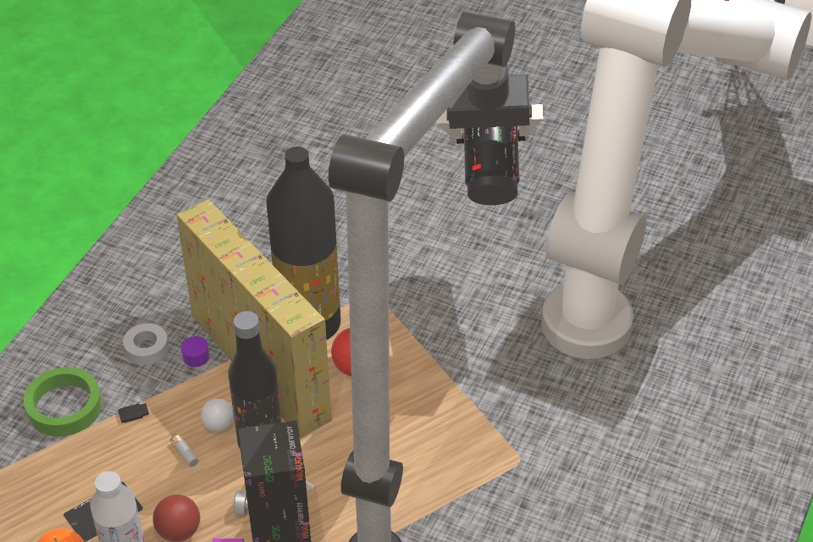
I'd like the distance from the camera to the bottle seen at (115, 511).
approx. 1.85 meters
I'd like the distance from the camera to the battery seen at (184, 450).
approx. 2.02 meters
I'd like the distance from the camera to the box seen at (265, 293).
approx. 1.96 meters
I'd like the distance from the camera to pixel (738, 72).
approx. 2.58 meters
